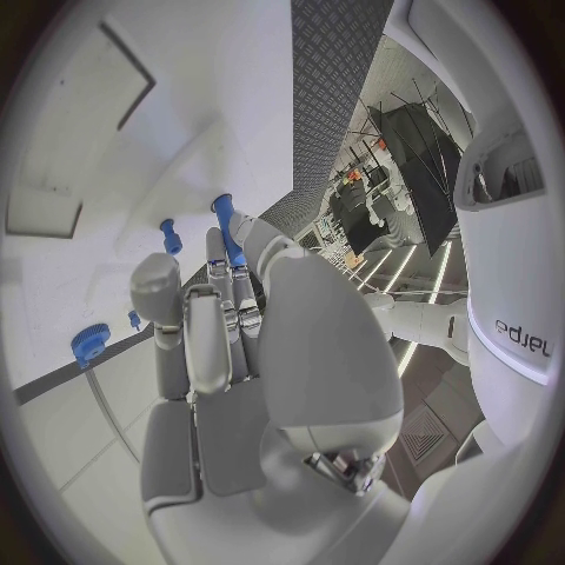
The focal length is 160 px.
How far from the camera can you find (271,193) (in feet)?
0.586

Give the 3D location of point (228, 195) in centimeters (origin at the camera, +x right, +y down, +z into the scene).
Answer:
(-4.1, -5.9, 12.5)

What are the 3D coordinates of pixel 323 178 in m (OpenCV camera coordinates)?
(0.080, -0.143, 0.244)

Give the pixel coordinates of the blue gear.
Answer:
[90,344]

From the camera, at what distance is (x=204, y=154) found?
0.076 metres

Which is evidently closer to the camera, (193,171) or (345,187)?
(193,171)

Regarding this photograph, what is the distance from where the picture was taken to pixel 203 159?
79mm

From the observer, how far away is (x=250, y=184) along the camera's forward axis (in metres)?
0.135

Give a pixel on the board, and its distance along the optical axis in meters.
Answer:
[200,119], 0.057 meters

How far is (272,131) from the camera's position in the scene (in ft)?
0.311

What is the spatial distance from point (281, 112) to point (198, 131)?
57 millimetres

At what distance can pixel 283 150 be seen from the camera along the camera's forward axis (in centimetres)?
12.2

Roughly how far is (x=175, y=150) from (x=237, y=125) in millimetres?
37

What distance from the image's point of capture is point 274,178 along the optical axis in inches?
6.06

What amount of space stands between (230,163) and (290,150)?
0.063 m

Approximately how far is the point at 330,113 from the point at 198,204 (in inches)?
5.26

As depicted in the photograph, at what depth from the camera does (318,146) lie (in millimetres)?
150

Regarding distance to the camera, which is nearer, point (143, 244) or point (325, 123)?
point (143, 244)

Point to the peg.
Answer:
(224, 225)

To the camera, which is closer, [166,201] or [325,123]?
[166,201]
